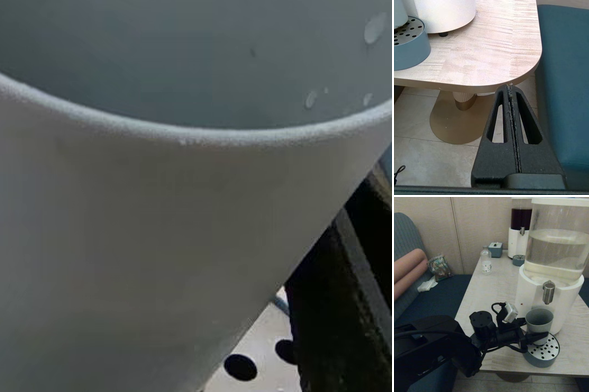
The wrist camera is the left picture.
In the comparison between the surface at x=269, y=343 and the surface at x=225, y=17, the closer to the camera is the surface at x=225, y=17.
The camera depth at the surface at x=152, y=10 is 136 millimetres.
Looking through the camera, the surface at x=156, y=43 is about 139 millimetres away.
